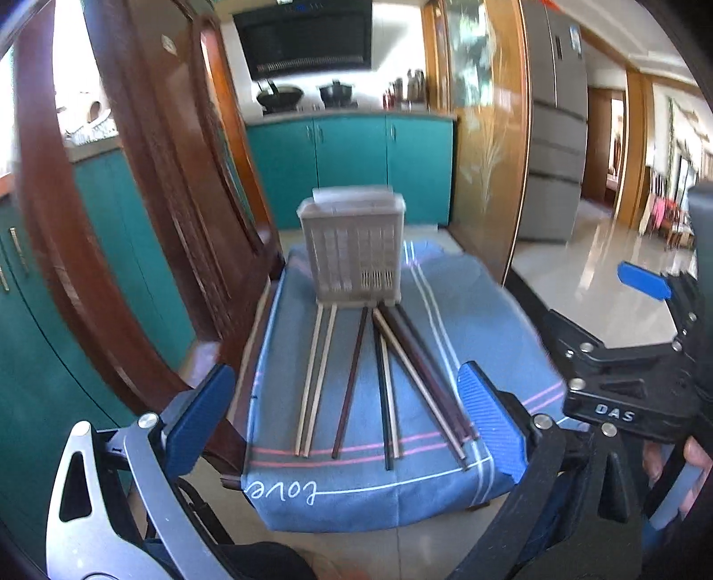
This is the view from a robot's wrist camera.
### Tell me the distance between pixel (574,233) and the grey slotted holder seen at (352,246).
Roughly 2.592 meters.

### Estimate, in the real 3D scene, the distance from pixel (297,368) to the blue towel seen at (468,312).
It's about 0.291 meters.

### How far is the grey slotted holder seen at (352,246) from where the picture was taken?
Around 0.408 meters.

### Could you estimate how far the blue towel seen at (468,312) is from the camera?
Estimated at 0.429 meters.

